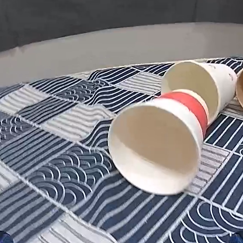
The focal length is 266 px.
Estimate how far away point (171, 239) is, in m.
0.176
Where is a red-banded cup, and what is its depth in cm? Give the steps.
Location: (159, 142)
Endpoints: (110, 128), (201, 148)
Size in pixels = √((201 − 110)² + (148 − 128)²) = 93 px
Actual size ≈ 7.1 cm
Depth = focal length × actual size / size in pixels = 266 × 7.1 / 93 = 20.3 cm
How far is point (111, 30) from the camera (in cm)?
88.6
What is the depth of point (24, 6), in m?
0.788
